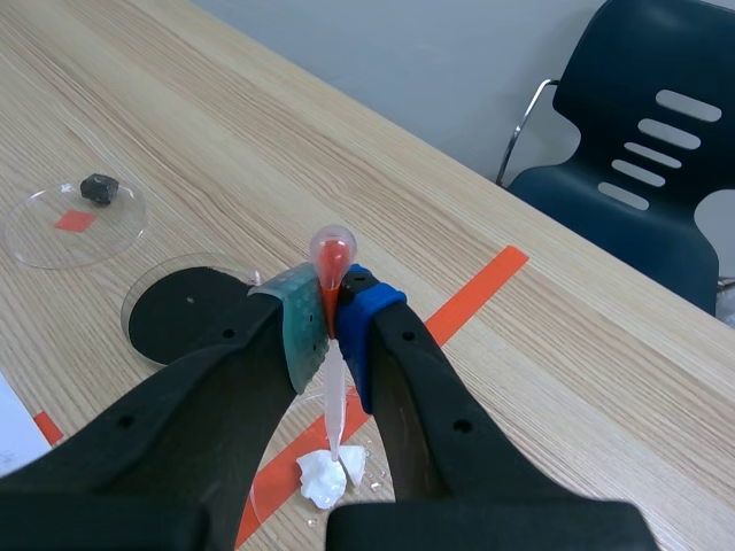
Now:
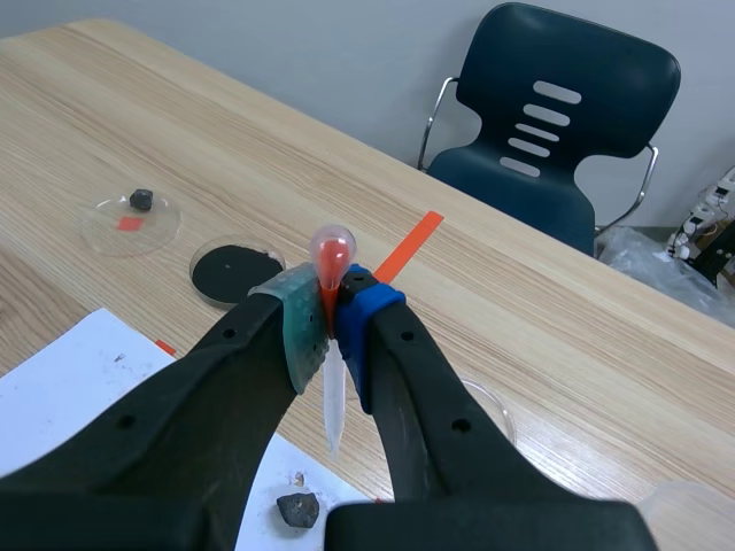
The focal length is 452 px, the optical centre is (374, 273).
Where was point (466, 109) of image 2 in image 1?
[564, 120]
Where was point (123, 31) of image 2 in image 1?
out of view
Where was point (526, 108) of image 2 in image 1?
[642, 124]
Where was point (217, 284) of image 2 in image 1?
[164, 327]
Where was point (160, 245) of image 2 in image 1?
[104, 256]
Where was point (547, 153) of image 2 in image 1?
[661, 182]
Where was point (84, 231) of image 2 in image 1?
[8, 225]
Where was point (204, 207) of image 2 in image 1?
[185, 207]
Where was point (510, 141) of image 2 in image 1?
[614, 164]
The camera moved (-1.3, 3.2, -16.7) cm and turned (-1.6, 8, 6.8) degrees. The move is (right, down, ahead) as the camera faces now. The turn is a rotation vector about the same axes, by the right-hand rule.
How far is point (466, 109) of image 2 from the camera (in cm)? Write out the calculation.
Same point in image 1: (564, 120)
Lens distortion: small
Corrected for the turn = (564, 120) rotated by (1.6, -8, -6.8) degrees = (476, 96)
Disparity in y = 96 − 109 = -13 px
Pixels from centre = 96 − 273 = -177 px
Depth = (focal length × move down − pixels from centre × move ahead) / disparity = (452 × 3.2 − (-177) × (-16.7)) / (-13) = (1446.4 − 2955.9) / (-13) = -1509.5 / (-13) = 116.1 cm
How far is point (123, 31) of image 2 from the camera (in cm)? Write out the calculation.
Same point in image 1: out of view, so can't triangulate
Depth ≈ 70.8 cm
